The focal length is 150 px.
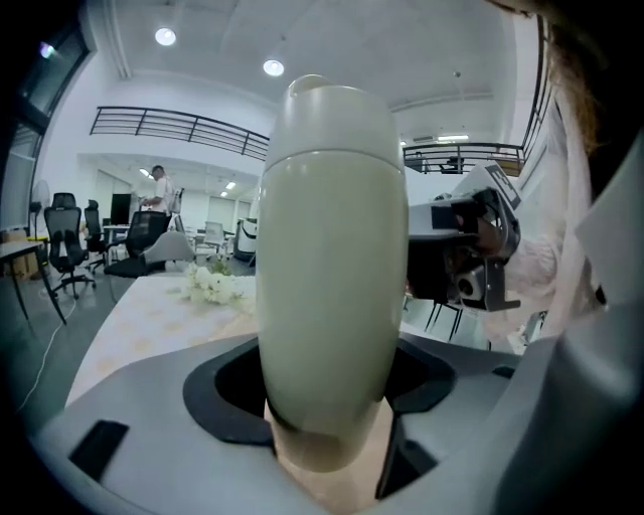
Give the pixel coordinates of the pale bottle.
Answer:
(327, 301)

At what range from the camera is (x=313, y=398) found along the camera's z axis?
0.351 ft
